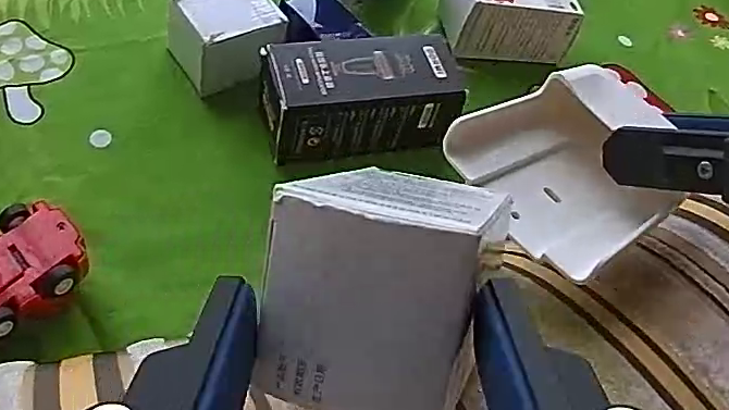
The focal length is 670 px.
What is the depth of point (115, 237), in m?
0.253
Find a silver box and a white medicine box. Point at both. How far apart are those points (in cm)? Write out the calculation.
Silver box: pixel (227, 30), depth ≈ 29.5 cm
White medicine box: pixel (374, 297), depth ≈ 10.7 cm
Offset across the image ≈ 9.2 cm
Depth offset = 29.5 - 10.7 = 18.8 cm
Distance = sqrt(offset across the image^2 + depth offset^2) = sqrt(9.2^2 + 18.8^2) = 20.9 cm
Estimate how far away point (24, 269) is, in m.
0.206
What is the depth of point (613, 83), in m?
0.227
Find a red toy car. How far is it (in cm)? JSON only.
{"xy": [10, 270], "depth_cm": 20.4}
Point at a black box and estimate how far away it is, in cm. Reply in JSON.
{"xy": [363, 96], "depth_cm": 27.7}
